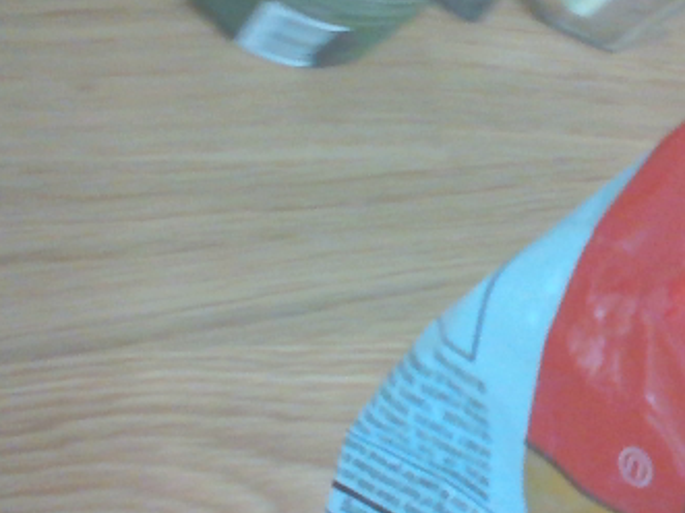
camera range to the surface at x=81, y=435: 298 mm
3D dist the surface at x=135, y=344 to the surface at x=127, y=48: 78 mm
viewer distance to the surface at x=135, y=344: 309 mm
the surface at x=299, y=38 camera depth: 331 mm
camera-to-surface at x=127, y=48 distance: 328 mm
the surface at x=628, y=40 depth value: 391 mm
